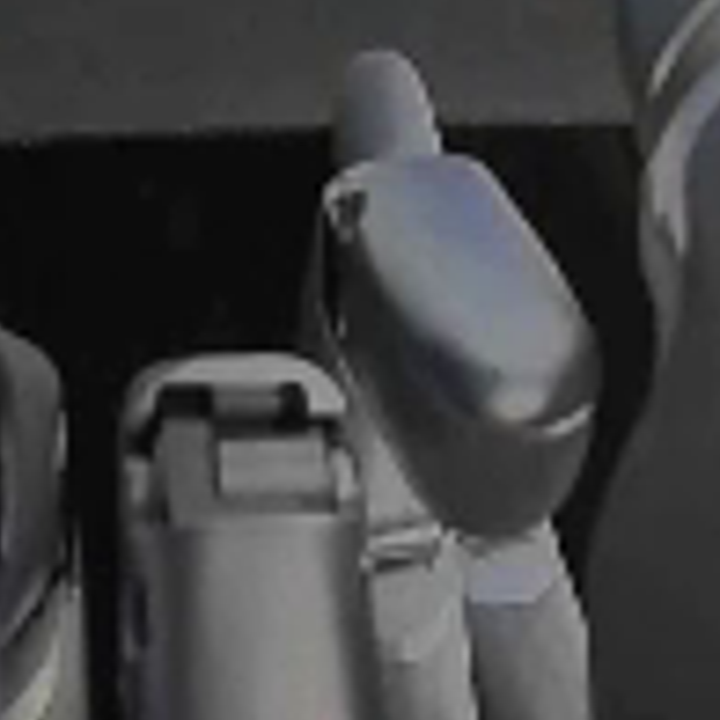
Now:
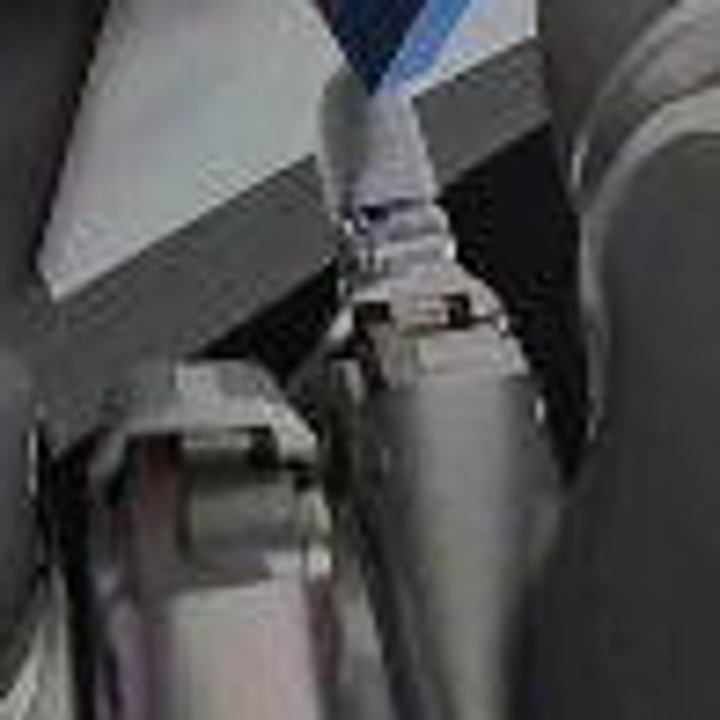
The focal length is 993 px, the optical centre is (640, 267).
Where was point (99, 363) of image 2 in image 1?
out of view
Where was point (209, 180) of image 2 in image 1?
out of view
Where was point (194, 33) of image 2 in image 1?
out of view
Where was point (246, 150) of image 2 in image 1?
out of view
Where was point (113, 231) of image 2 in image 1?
out of view
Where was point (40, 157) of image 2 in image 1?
out of view
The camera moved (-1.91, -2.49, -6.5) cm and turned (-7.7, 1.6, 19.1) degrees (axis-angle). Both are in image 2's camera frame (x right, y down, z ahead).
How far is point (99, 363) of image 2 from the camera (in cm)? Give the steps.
Match in image 1: out of view, so can't triangulate
Depth ≈ 22.3 cm
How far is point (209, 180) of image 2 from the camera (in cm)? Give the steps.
Match in image 1: out of view, so can't triangulate
Depth ≈ 18.2 cm
